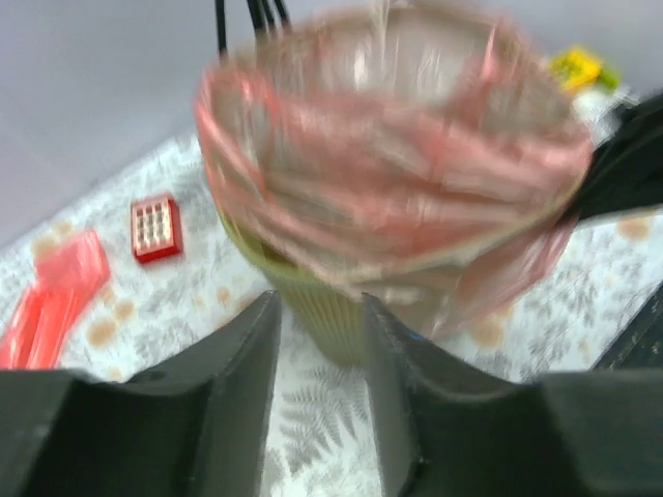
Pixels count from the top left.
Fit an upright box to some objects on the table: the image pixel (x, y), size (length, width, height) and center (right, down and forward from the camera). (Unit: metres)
red box: [155, 222], [0.096, 0.070, 0.033], [-0.255, -0.027, 0.596] m

